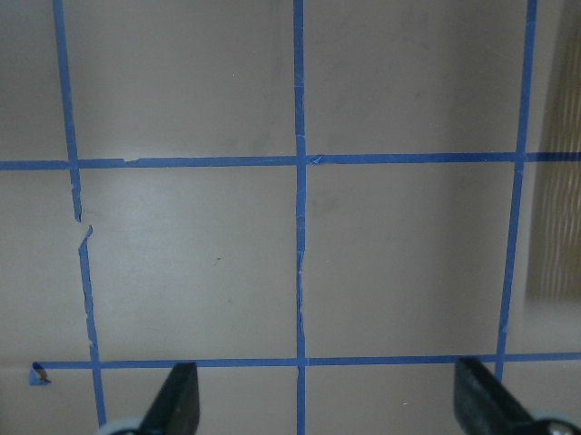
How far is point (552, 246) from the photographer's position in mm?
479

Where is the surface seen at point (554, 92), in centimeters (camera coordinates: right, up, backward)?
(27.6, 13.2, -44.4)

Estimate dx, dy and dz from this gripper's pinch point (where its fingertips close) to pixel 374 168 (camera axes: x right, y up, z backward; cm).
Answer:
(7.7, 11.1, -29.8)

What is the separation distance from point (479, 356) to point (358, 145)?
0.294 metres

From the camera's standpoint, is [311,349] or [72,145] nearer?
[72,145]

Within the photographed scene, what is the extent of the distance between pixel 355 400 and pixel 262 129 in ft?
1.125

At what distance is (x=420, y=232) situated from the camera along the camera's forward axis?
1.554 ft

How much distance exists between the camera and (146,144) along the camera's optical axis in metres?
0.451

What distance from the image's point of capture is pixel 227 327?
1.626 ft

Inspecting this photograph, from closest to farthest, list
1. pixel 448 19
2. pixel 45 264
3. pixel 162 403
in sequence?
pixel 162 403 → pixel 448 19 → pixel 45 264

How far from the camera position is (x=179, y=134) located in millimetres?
449

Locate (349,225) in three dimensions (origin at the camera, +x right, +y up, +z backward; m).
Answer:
(0.063, -0.009, -0.471)

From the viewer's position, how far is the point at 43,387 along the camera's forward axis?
0.510 m

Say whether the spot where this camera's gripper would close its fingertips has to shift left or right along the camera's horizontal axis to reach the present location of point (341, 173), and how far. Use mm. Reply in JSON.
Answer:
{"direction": "right", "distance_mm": 42}

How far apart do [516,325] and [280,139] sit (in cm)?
35.3

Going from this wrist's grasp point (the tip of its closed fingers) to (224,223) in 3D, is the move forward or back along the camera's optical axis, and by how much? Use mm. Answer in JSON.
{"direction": "forward", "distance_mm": 310}

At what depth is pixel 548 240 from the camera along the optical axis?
47.7cm

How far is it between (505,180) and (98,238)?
17.90 inches

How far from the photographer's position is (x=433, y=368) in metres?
0.509

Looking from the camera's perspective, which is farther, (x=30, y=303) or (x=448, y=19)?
(x=30, y=303)

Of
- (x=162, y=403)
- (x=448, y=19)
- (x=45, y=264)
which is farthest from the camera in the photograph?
(x=45, y=264)

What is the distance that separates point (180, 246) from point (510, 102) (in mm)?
390

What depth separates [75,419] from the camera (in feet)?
1.705

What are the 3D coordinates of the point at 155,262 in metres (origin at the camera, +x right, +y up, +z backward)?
(-0.155, -0.051, -0.478)

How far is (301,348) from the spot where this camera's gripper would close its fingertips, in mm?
356

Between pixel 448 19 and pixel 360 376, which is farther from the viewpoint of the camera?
pixel 360 376

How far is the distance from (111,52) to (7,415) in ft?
1.498
